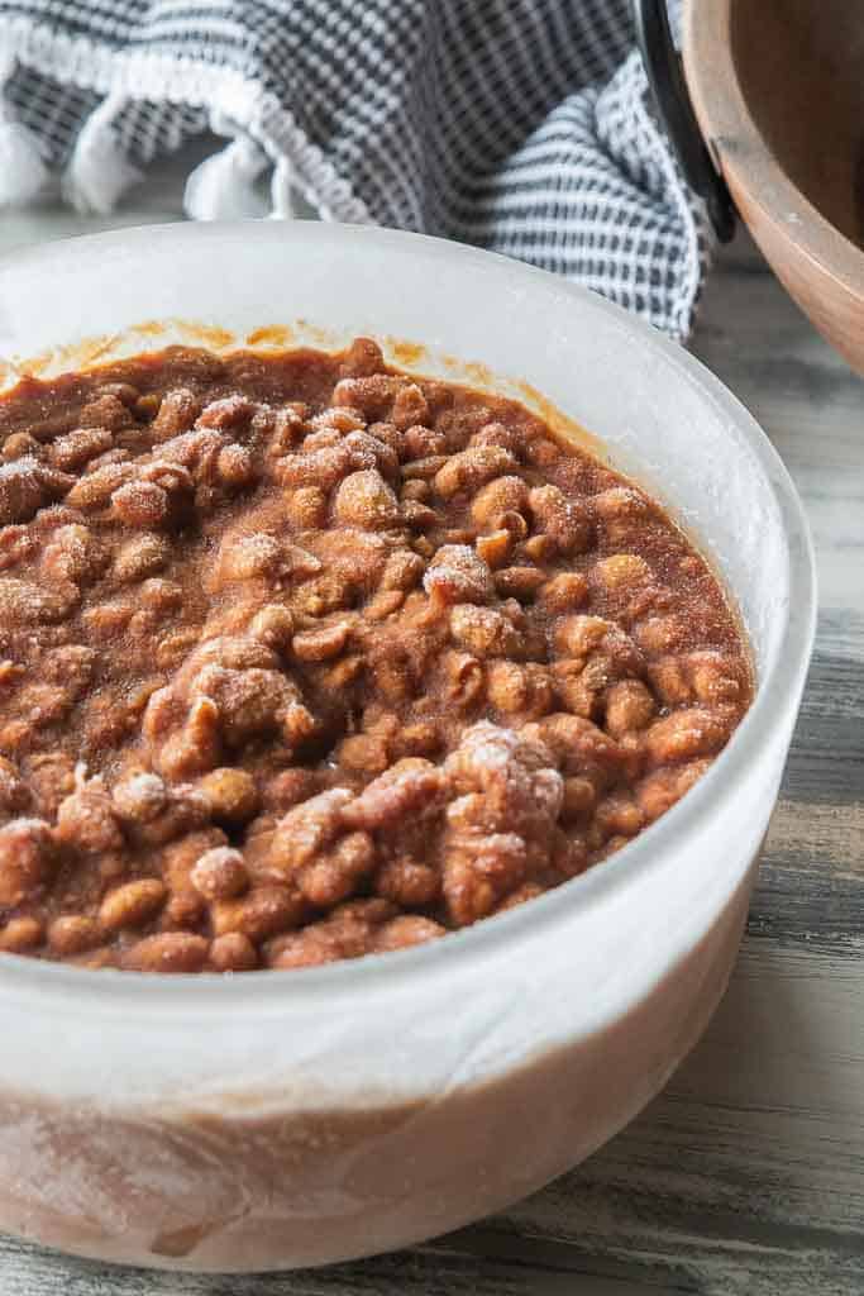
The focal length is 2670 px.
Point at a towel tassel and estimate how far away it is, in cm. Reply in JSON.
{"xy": [99, 161], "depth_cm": 72.1}
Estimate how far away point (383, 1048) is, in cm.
45.1
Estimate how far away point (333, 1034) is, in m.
0.445
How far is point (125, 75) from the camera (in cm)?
70.4
